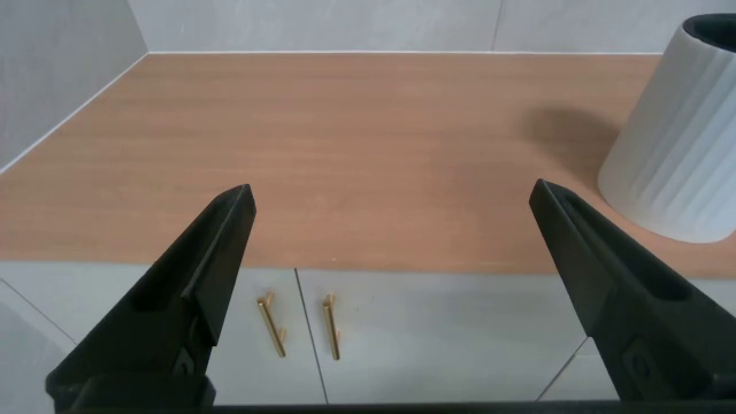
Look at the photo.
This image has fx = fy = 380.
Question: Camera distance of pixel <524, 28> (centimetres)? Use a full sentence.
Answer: Measured from the camera, pixel <524, 28> is 77.8 centimetres away.

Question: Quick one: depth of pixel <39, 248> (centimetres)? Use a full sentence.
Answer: The range from the camera to pixel <39, 248> is 40.8 centimetres.

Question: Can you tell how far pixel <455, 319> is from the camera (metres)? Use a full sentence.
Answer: The distance between the lens and pixel <455, 319> is 0.483 metres.

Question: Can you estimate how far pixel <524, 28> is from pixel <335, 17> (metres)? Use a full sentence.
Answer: In the real scene, pixel <335, 17> and pixel <524, 28> are separated by 0.395 metres, point to point.

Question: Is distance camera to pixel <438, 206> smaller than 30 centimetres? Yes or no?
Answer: No

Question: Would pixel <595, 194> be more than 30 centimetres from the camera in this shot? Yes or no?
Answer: Yes

